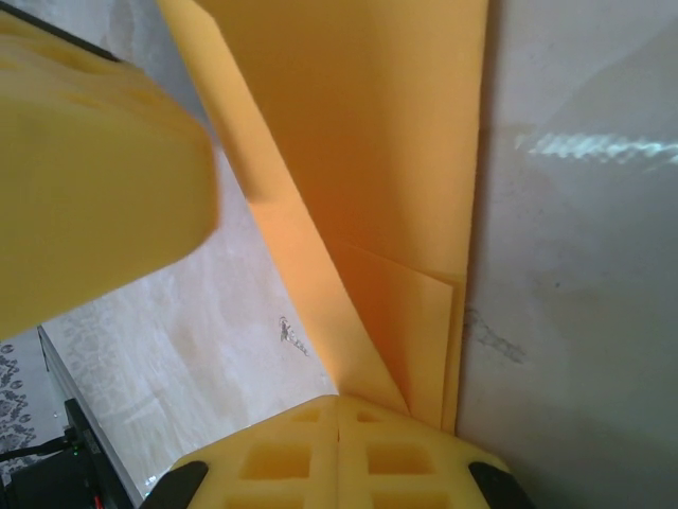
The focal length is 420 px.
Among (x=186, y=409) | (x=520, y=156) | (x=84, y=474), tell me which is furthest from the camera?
(x=84, y=474)

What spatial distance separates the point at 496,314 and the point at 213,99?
0.074m

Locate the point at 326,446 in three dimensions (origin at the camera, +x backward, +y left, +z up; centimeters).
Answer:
(-6.8, 0.2, -3.1)

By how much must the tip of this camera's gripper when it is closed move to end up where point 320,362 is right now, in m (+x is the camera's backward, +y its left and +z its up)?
(-0.006, 0.005, 0.011)

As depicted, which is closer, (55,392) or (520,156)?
(520,156)

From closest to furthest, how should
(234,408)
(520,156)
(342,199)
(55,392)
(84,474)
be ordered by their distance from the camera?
(520,156), (342,199), (234,408), (84,474), (55,392)

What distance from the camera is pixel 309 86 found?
0.075 m

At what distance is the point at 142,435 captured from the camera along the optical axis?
0.253 metres

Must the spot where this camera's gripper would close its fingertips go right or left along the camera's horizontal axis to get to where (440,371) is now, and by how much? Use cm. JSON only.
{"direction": "right", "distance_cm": 1.7}

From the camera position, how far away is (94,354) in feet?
1.028

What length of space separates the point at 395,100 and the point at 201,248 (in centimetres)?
9.0

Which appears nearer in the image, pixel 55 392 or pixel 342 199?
pixel 342 199

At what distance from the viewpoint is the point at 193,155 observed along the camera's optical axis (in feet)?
0.198

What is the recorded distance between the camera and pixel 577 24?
0.048 meters

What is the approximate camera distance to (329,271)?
84mm

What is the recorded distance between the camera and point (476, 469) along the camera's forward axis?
0.199ft

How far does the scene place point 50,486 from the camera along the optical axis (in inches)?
14.48

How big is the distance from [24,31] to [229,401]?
0.384ft

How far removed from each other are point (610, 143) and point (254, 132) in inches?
2.48

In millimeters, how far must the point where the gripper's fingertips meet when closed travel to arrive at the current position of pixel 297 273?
34

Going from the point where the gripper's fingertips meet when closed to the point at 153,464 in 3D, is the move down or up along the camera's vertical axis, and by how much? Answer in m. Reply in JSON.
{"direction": "down", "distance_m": 0.088}

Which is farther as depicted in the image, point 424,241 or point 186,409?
point 186,409

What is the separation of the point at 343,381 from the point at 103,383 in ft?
0.961

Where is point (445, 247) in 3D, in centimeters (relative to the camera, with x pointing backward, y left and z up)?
(-6.6, -1.7, 0.2)

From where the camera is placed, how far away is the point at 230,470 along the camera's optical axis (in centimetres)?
6.1

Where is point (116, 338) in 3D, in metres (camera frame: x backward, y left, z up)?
(-0.253, 0.137, -0.049)
